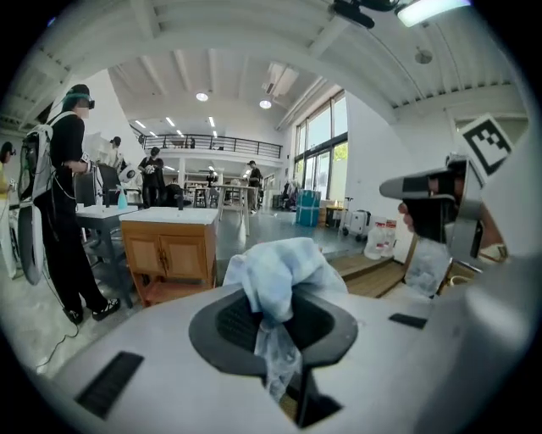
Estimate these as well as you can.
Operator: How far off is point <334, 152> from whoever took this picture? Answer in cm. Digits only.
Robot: 373.0
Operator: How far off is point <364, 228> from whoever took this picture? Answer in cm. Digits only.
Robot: 200.3
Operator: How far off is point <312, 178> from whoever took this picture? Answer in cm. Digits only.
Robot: 494.7
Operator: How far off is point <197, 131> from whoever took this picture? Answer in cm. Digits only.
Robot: 517.2
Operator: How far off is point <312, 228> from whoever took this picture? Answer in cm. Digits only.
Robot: 294.3
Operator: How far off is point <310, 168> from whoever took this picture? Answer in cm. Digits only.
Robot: 505.9
